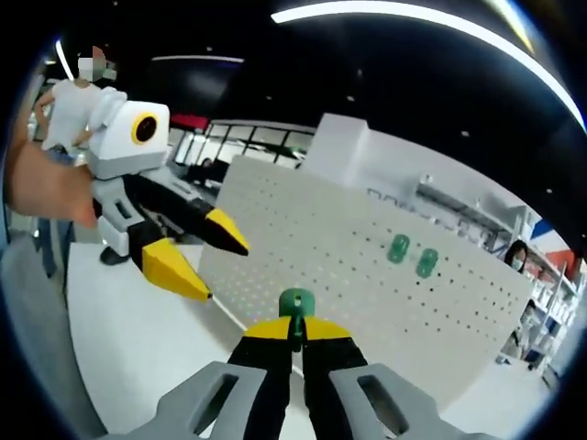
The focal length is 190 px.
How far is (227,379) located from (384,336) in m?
0.30

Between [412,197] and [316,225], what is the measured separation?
196.7 cm

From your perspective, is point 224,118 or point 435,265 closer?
point 435,265

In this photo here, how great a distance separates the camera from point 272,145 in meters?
4.02

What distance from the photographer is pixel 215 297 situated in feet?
1.48

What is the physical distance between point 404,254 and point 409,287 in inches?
2.04

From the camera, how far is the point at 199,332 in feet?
1.07

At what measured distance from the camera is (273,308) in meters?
0.36

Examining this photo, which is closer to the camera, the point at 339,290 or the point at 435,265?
the point at 435,265

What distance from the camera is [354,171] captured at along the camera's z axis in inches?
105.65

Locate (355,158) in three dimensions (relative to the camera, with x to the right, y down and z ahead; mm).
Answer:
(848, -980, 2592)

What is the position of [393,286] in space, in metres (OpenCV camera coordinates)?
(0.148, 0.092, 0.259)

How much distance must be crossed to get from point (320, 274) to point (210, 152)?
5.75m

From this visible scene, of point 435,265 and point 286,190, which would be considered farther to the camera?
point 286,190

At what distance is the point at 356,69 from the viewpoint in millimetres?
1701

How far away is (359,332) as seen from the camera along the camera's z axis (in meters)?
0.28

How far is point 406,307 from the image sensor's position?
245 millimetres
